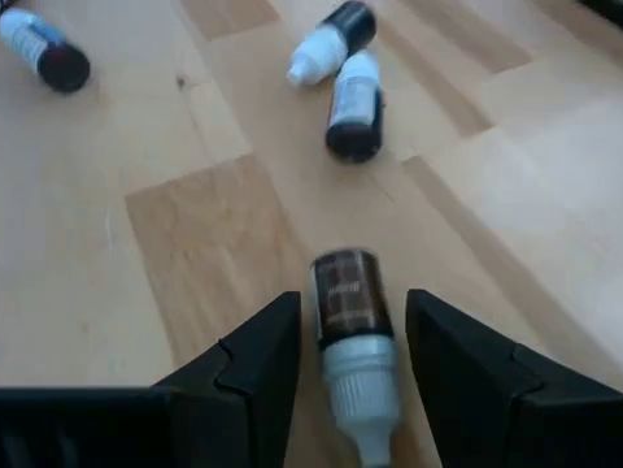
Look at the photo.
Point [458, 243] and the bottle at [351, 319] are 5.1 cm apart.
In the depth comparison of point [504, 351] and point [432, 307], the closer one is point [504, 351].
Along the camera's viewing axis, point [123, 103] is 16.4 cm out.
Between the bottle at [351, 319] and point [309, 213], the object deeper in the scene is point [309, 213].
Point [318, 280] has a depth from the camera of 10.6 cm.
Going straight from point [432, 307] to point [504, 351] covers 2.4 cm.
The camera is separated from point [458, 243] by 12.8 cm.
